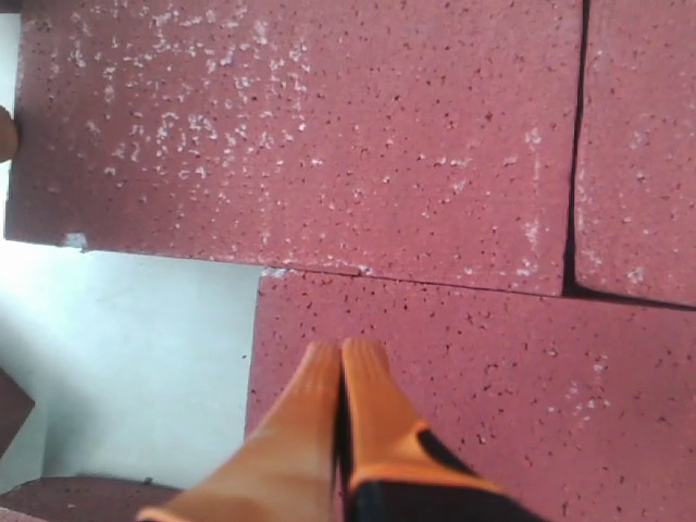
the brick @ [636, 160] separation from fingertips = 12.5 centimeters.
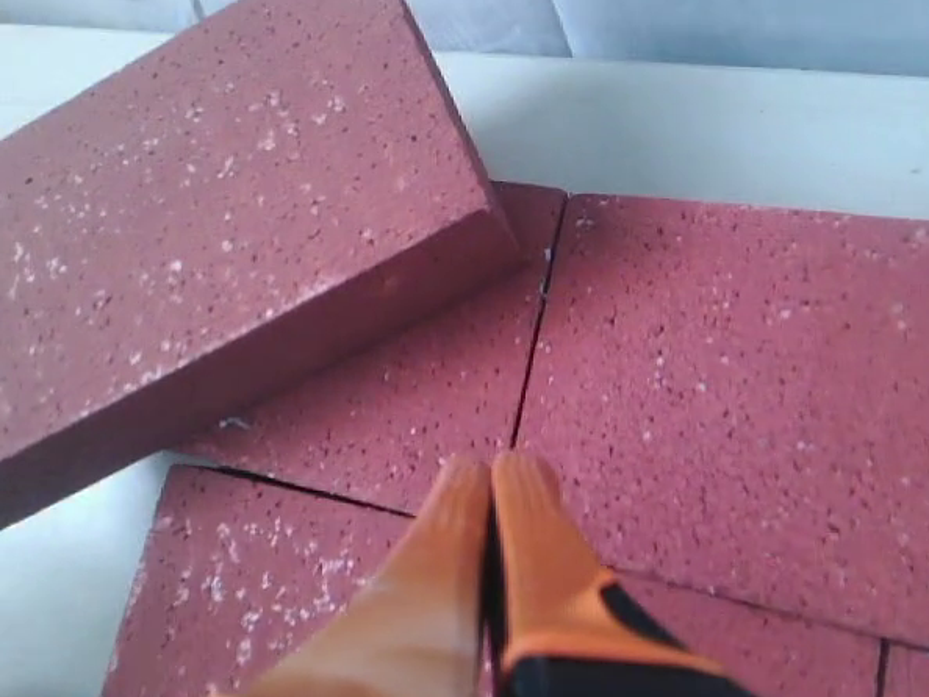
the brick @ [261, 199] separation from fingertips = 15.9 centimeters.
